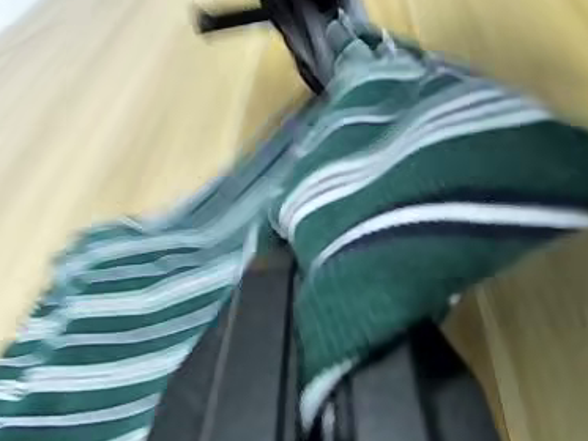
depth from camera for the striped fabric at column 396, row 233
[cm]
I'd estimate 6.2 centimeters.
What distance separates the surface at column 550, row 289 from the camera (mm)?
171 millimeters, roughly.
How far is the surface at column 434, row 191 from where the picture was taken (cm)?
It's roughly 6.4 centimeters from the lens.
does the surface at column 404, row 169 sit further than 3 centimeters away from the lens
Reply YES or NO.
YES
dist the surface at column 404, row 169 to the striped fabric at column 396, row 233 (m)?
Estimated: 0.011 meters.
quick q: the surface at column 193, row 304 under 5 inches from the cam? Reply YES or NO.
NO
